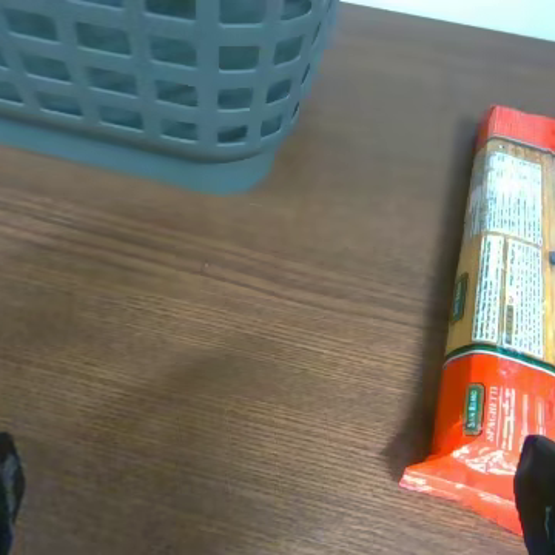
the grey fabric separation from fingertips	Not in frame
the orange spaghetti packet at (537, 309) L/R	Right
